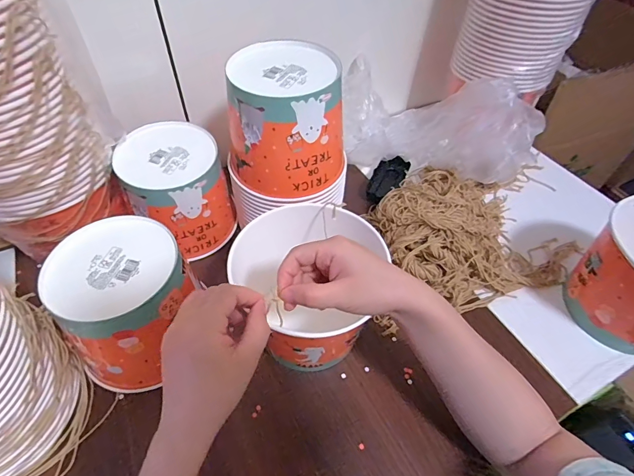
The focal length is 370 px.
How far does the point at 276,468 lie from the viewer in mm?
381

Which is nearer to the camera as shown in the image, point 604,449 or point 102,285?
point 102,285

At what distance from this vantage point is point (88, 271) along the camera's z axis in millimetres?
372

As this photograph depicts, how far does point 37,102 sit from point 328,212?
308 mm

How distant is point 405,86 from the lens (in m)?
0.757

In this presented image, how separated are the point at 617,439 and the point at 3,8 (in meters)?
0.922

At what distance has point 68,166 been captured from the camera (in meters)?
0.390

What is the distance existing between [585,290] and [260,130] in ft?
1.495

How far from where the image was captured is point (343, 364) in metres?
0.450

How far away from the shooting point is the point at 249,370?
0.272 meters

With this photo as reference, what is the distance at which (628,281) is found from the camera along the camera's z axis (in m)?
0.421

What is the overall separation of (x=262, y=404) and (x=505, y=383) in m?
0.252

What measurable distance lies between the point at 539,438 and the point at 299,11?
708 millimetres

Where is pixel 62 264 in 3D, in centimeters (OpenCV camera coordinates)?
(-26.4, 2.7, 37.2)

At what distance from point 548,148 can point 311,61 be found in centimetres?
211.1

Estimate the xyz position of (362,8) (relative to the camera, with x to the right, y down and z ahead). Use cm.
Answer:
(8.0, -41.5, 66.4)

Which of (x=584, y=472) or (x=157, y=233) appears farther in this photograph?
(x=157, y=233)

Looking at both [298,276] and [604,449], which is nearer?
[298,276]

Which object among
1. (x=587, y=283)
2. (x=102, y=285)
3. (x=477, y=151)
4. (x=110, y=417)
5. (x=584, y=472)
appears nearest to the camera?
(x=584, y=472)

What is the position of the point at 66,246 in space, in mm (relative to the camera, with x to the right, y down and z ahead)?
(-271, 9, 389)

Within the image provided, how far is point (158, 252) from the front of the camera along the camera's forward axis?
387mm

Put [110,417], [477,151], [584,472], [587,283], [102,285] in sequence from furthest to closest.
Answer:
[477,151] → [587,283] → [110,417] → [102,285] → [584,472]

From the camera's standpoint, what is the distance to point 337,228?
42.7 centimetres
